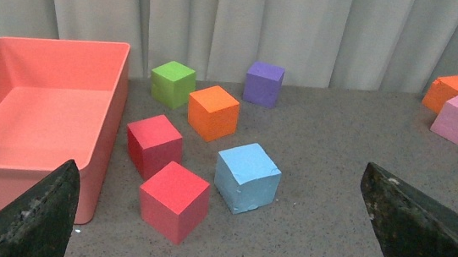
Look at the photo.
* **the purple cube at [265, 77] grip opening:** 0.064m
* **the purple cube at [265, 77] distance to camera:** 0.627m
